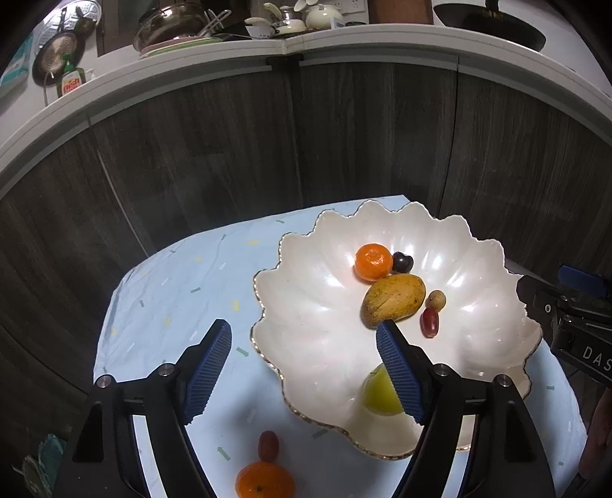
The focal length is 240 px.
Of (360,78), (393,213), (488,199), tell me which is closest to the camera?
(393,213)

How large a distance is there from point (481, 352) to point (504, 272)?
0.094 m

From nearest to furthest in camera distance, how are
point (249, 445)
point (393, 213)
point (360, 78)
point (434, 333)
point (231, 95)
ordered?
point (249, 445) < point (434, 333) < point (393, 213) < point (360, 78) < point (231, 95)

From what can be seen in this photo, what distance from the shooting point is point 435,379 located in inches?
2.55

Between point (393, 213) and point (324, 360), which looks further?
point (393, 213)

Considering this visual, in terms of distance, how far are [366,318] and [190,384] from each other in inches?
7.41

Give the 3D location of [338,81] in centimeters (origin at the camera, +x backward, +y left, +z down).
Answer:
(-39.4, -6.7, -34.4)

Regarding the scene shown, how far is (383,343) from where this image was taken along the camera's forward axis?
0.100m

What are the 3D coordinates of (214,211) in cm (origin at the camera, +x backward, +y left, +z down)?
(-48.7, 19.9, -8.3)

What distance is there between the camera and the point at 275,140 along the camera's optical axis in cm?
52.9

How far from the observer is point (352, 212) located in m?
0.405

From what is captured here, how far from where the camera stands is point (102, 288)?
331 millimetres

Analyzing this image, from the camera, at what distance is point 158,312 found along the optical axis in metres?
0.264

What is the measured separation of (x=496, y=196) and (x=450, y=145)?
12.1 cm

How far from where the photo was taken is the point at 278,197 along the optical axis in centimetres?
61.5

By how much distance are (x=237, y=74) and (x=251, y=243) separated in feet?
1.169

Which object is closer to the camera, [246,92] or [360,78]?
[360,78]

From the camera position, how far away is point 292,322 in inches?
8.76

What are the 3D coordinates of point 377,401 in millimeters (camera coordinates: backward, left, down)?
(-143, -54, 112)

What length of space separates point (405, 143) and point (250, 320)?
39.8 centimetres

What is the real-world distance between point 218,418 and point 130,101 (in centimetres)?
46.2

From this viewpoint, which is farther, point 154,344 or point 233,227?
point 233,227

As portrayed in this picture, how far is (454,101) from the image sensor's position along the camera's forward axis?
10.76 inches
